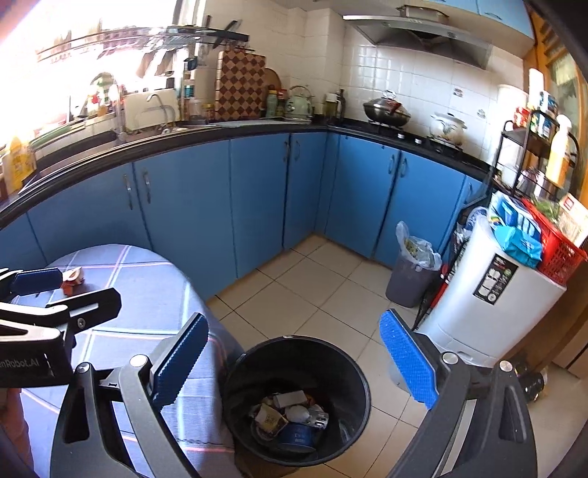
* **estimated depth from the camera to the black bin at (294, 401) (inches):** 17.2
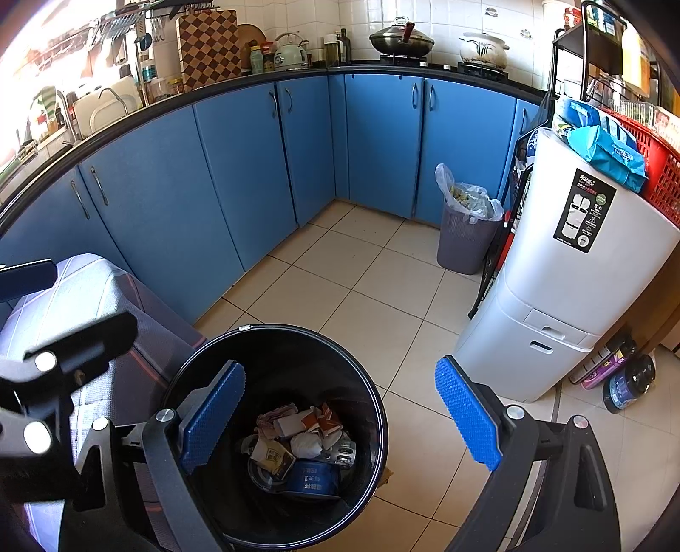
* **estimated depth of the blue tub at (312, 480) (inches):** 11.6
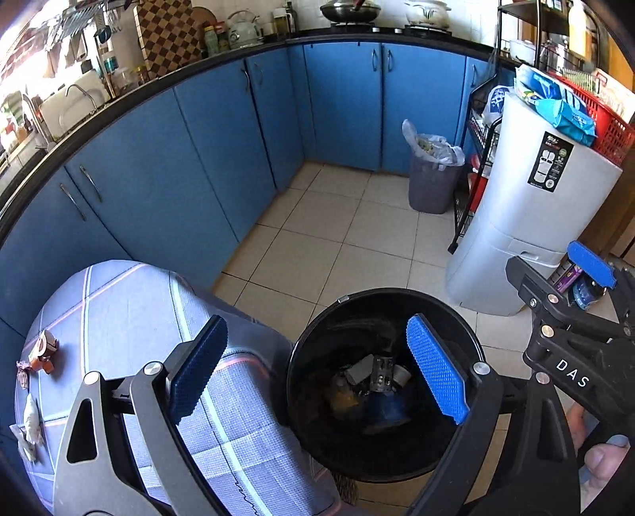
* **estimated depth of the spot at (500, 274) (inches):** 23.6
